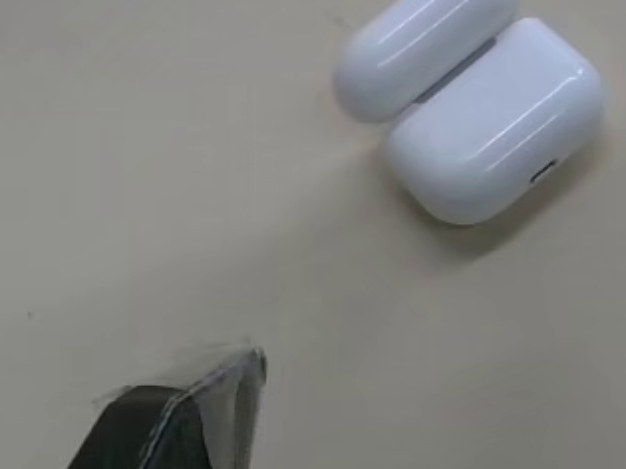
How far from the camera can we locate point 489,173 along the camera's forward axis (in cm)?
15.0

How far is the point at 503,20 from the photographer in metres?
0.16

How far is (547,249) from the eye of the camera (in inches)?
6.25

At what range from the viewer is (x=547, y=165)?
15.4 centimetres

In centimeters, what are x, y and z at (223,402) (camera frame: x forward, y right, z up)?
(8.7, -1.0, -1.9)

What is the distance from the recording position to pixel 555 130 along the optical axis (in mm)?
150

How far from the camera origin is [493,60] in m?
0.15

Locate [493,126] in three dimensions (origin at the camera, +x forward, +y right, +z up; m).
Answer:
(0.151, 0.034, 0.020)

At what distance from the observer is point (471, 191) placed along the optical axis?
0.15 metres

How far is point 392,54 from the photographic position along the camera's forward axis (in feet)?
0.51

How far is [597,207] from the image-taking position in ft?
0.52

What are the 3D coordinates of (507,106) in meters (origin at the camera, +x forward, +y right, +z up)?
(0.151, 0.037, 0.024)
